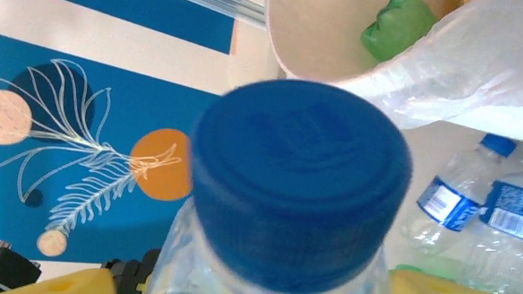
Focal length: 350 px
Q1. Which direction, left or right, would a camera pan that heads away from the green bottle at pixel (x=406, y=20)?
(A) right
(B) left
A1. B

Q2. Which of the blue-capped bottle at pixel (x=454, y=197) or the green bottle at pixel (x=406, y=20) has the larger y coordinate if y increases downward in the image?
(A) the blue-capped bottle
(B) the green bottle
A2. A

